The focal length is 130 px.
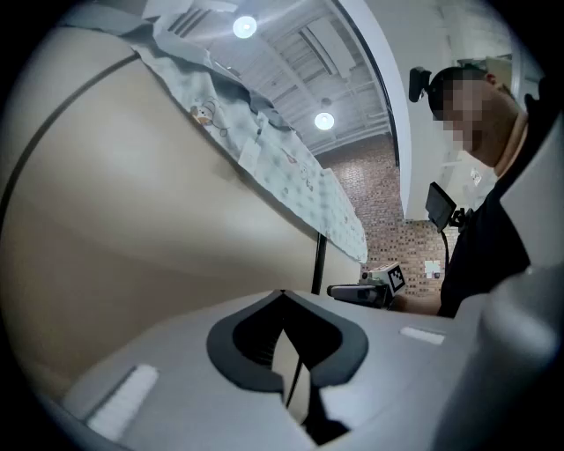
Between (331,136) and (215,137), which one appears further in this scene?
(331,136)

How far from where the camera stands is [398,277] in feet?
0.792

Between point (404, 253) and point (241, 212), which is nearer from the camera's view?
point (241, 212)

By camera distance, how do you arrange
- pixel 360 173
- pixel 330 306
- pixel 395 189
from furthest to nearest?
pixel 360 173, pixel 395 189, pixel 330 306

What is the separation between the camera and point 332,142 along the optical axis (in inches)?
153.09

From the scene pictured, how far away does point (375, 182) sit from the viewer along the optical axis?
9.099 feet

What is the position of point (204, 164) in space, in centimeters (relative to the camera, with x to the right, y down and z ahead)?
(-16.1, -12.7, 24.2)

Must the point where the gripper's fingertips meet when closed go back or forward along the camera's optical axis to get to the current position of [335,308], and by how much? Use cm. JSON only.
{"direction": "back", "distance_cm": 3.7}

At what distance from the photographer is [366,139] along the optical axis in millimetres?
3295

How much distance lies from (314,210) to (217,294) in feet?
1.395

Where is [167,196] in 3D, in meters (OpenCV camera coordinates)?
(-0.198, -0.049, 0.187)

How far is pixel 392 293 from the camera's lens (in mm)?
225

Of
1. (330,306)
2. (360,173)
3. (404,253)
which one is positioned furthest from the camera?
(360,173)

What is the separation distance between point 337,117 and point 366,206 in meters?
2.799

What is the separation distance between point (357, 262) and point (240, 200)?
112.8cm

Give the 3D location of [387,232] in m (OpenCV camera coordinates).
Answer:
(2.156, 0.153, 2.313)

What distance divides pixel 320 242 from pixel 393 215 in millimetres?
2803

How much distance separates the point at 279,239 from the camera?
15.31 inches

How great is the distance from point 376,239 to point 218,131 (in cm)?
305.9

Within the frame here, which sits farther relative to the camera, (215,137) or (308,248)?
(308,248)

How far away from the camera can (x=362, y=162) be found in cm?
316.9

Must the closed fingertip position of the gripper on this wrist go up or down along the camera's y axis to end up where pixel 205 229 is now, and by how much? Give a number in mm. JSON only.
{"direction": "up", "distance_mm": 44}

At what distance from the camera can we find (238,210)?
0.972 feet

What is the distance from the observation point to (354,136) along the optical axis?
3461mm

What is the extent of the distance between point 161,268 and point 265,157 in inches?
14.11

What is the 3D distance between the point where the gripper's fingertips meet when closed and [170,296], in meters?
0.216

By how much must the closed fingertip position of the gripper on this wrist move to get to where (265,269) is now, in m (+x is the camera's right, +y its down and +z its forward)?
(-0.051, 0.066, 0.227)
